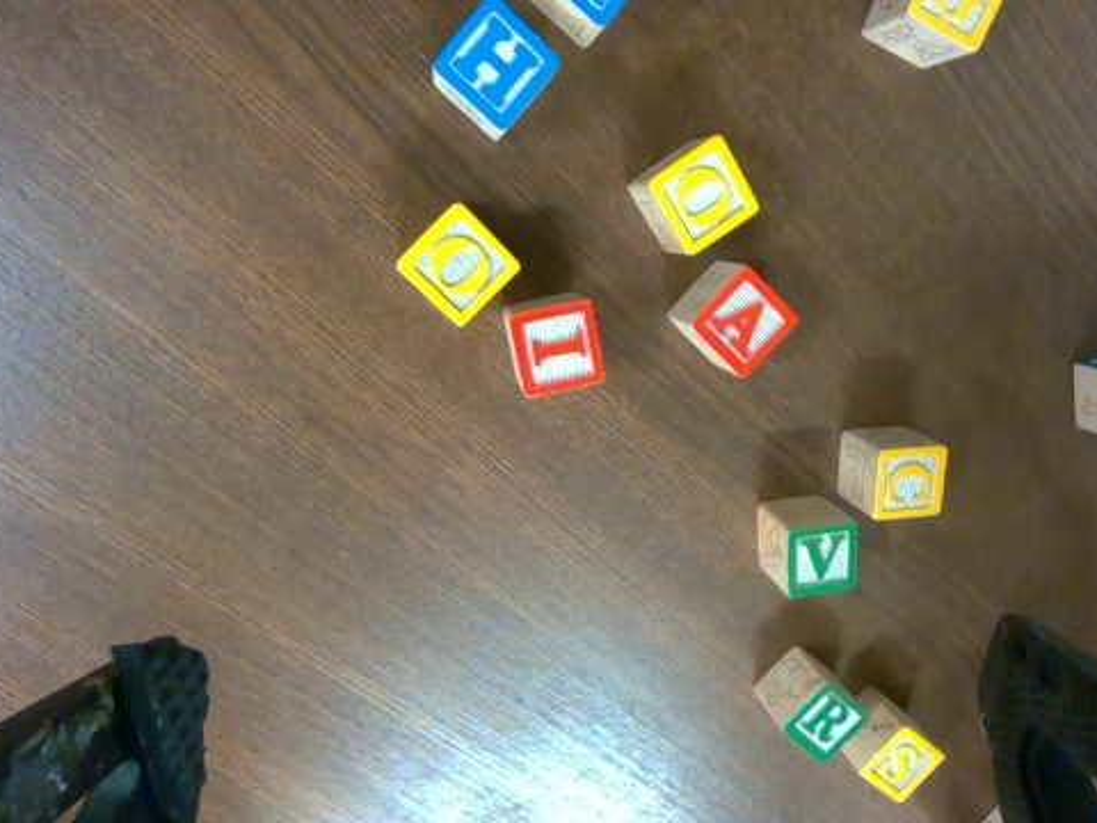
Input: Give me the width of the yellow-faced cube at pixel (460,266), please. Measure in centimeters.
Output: 3.0 cm or so.
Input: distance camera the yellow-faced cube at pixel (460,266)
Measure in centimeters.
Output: About 24.9 cm.
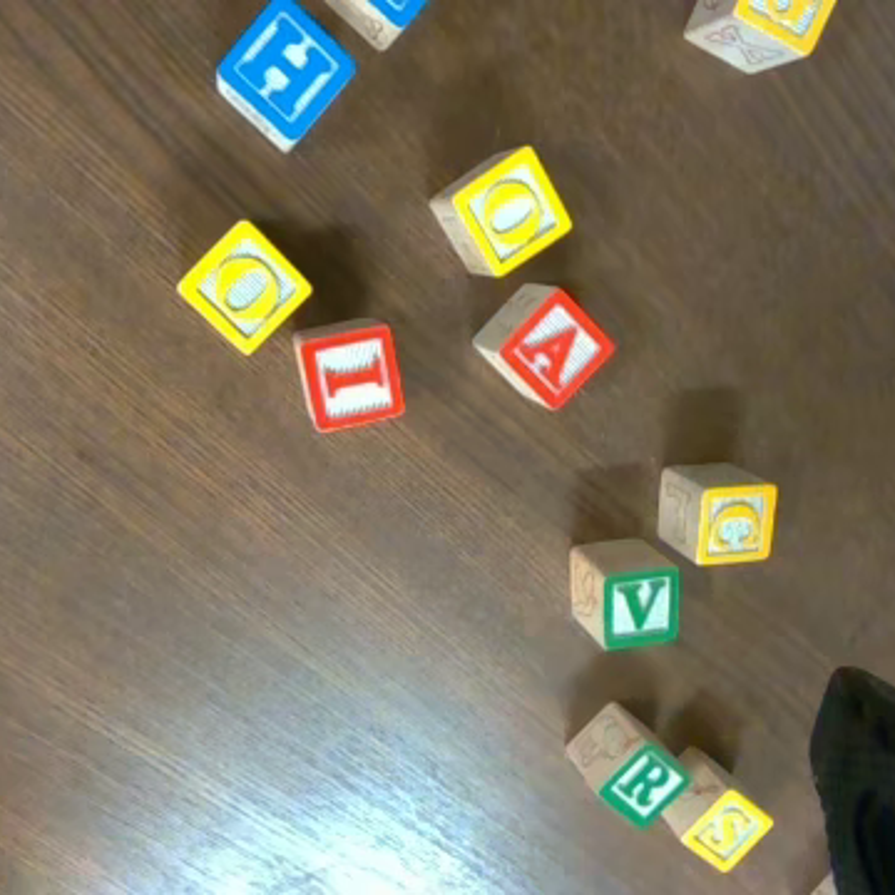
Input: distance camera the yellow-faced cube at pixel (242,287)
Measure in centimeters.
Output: About 24.9 cm.
